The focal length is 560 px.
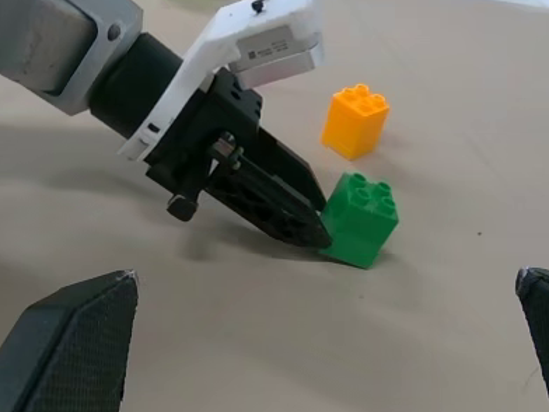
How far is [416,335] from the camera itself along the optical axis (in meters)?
0.271

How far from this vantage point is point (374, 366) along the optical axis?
0.252 m

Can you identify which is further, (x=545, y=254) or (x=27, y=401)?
(x=545, y=254)

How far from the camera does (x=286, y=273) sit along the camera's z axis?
0.286m

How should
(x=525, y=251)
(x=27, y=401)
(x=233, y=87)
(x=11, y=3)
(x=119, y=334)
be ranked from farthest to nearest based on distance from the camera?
(x=525, y=251), (x=233, y=87), (x=11, y=3), (x=119, y=334), (x=27, y=401)

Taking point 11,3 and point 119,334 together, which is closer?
point 119,334

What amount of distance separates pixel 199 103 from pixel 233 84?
0.022 meters

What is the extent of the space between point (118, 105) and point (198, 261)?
0.278ft

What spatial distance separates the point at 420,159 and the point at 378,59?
6.40 inches

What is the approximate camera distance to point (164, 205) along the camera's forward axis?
30.7 cm

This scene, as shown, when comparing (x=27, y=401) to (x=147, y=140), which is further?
(x=147, y=140)

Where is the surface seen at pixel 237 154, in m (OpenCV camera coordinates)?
(-0.017, -0.024, 0.261)

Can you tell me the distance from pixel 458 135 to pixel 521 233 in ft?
0.383

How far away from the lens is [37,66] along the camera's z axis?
23.8cm

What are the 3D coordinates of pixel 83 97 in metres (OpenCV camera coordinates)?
(-0.087, -0.050, 0.254)

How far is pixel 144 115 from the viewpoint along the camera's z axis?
0.261 meters

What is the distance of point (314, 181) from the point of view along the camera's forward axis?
30.7 centimetres

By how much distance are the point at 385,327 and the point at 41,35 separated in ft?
0.673

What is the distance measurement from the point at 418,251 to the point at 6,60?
23.3 centimetres

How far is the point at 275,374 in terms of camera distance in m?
0.237

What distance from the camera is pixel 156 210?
0.302m

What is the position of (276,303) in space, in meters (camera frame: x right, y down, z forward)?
(0.001, 0.048, 0.269)

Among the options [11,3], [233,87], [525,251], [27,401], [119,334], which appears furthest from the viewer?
[525,251]
